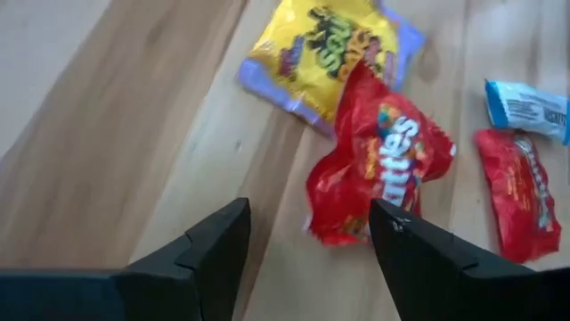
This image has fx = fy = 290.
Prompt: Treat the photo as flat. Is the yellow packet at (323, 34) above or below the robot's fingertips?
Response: In the photo, the yellow packet at (323, 34) is above the robot's fingertips.

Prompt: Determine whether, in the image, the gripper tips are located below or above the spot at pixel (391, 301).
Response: In the image, the gripper tips are above the spot at pixel (391, 301).

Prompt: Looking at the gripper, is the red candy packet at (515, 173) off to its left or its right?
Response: Right, I think.

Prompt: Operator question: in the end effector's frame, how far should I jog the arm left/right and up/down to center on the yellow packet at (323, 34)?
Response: It's 0.2 in right and 2.6 in up in the gripper's frame.

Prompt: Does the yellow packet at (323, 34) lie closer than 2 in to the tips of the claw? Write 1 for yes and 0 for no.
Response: 0

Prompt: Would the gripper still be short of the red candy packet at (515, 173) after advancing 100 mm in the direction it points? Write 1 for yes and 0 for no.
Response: 0

